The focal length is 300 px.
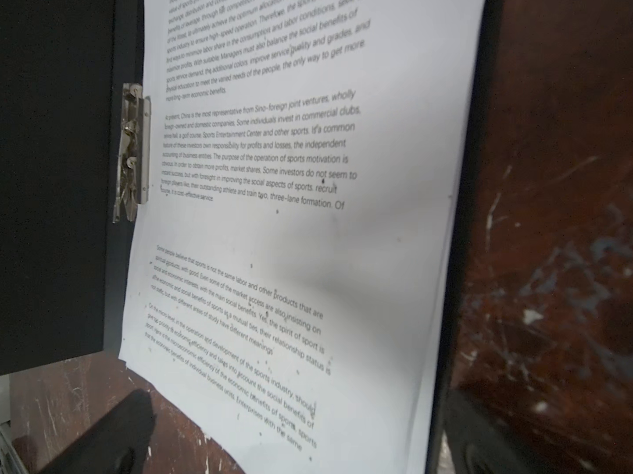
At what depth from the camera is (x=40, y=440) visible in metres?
0.389

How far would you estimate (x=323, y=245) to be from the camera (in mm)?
124

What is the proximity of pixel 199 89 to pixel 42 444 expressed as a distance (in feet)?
1.705

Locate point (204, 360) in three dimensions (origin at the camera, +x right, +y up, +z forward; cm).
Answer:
(-6.6, -6.8, 17.1)

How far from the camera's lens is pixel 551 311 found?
9.0 cm

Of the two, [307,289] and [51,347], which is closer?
[307,289]

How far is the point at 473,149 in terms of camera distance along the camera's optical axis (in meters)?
0.099

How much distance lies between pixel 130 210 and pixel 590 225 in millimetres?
246

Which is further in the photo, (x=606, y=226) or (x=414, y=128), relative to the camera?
(x=414, y=128)

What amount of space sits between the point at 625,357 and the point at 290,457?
12.6 centimetres

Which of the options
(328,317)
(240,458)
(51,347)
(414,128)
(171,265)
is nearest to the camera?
(414,128)

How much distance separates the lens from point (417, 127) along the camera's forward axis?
0.104 m

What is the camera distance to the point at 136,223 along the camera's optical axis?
0.681 ft

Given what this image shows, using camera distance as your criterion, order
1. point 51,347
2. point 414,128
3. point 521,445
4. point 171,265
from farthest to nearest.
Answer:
point 51,347
point 171,265
point 414,128
point 521,445

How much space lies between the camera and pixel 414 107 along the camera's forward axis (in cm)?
10.4

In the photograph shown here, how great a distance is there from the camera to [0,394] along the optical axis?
550 mm

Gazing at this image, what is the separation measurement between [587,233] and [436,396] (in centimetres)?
6.5

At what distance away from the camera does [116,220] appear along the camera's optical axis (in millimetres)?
217

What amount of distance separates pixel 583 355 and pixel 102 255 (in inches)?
11.37

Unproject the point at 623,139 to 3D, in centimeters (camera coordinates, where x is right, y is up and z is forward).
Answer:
(7.8, 2.4, 8.2)

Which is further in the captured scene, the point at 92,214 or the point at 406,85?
the point at 92,214

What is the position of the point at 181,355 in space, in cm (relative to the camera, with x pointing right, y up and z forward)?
(-8.7, -7.0, 18.4)

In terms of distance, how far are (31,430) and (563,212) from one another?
658 mm
